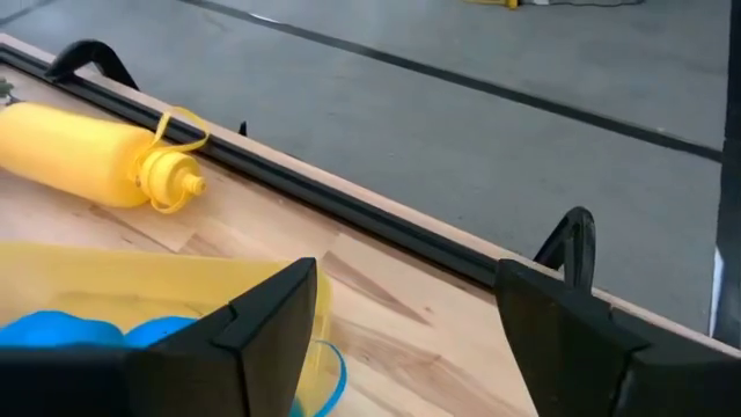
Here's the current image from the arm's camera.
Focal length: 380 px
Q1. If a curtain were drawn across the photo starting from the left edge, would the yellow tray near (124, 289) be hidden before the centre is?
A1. yes

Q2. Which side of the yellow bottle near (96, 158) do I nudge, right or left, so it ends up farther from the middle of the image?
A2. right

